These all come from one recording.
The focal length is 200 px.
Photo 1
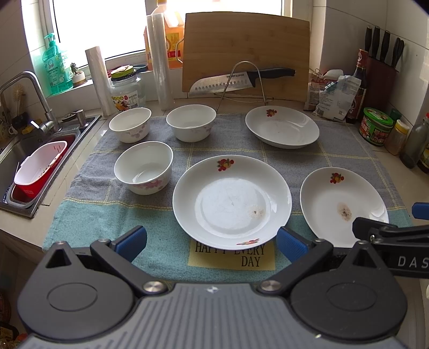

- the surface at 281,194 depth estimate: 306 millimetres.
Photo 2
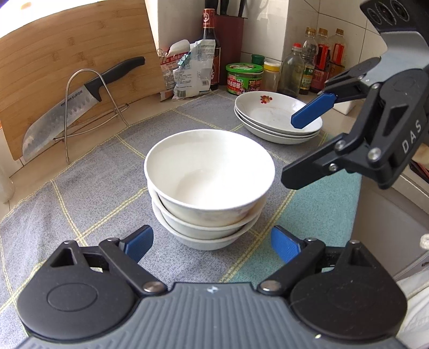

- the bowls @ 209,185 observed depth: 216 millimetres.
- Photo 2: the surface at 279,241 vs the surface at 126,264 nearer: The surface at 126,264.
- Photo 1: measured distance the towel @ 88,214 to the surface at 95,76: 451 millimetres.
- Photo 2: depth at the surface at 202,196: 206 millimetres.
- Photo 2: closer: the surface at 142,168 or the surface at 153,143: The surface at 142,168.
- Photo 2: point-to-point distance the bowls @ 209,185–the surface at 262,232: 85 millimetres.
